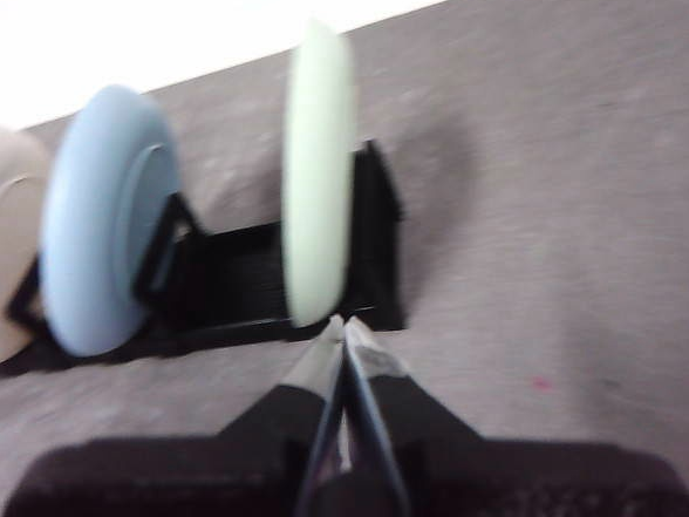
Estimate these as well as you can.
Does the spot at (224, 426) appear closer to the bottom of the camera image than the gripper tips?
Yep.
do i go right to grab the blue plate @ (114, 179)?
Nope.
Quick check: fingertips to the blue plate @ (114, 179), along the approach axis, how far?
The blue plate @ (114, 179): 19.5 cm.
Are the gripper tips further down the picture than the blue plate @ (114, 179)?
Yep.
